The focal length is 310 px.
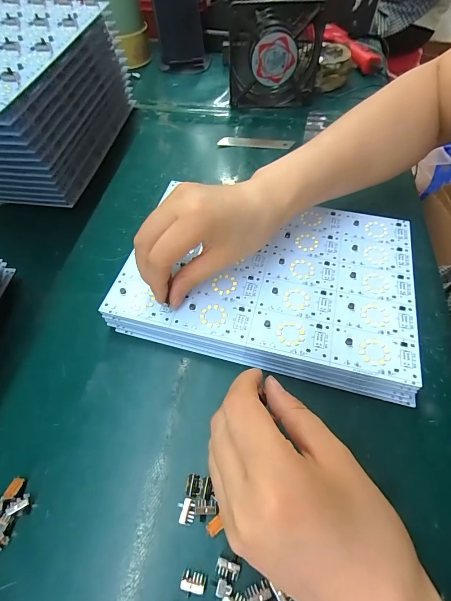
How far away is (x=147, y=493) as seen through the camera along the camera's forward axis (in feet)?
0.68

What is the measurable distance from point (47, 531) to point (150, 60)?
66.2cm

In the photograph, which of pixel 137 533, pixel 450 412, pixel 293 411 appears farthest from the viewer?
pixel 450 412

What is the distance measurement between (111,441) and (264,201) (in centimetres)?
20.4

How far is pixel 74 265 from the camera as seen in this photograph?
308 mm

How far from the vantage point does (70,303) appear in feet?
0.93

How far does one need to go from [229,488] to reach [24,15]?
487 mm

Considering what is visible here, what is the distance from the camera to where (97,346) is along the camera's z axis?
0.856 ft

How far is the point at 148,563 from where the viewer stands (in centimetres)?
18.7

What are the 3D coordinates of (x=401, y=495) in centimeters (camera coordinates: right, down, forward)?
(11.4, 12.6, 20.4)

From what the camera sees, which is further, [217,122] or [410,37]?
[410,37]

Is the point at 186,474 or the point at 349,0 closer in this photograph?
the point at 186,474

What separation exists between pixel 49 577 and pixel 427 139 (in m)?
0.43

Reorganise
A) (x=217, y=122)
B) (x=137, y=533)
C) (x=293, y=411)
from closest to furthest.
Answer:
(x=293, y=411) < (x=137, y=533) < (x=217, y=122)

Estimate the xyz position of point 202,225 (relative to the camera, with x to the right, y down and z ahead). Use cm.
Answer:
(-1.5, -4.9, 20.5)

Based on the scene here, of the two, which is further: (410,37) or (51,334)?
(410,37)

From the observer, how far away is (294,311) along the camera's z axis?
24.7 cm

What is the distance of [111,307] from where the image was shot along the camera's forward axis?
0.25 m

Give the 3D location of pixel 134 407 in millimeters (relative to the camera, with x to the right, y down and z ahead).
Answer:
(-68, 80, 235)

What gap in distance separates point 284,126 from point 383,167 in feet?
0.65

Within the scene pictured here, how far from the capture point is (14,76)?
256 millimetres

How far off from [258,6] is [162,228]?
356 mm

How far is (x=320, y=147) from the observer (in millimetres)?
260
